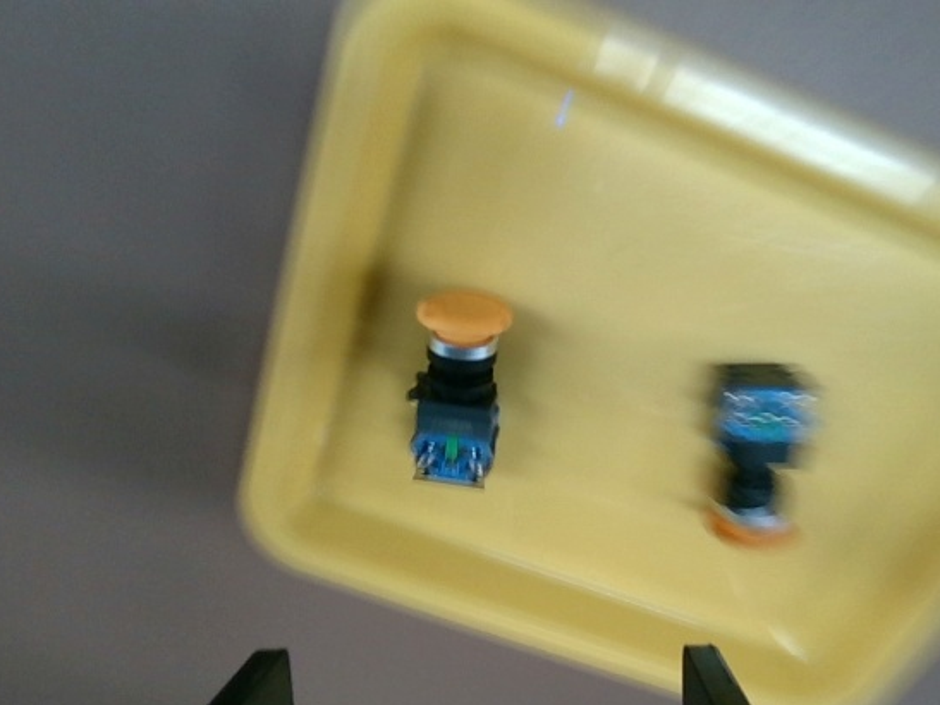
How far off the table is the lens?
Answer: 27.6 centimetres.
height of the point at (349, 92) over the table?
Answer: 2.5 centimetres.
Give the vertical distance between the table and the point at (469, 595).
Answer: 1.6 centimetres.
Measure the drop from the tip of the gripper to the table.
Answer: 15.6 centimetres.
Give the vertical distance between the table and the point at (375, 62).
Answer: 2.1 centimetres.
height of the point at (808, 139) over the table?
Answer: 1.7 centimetres.
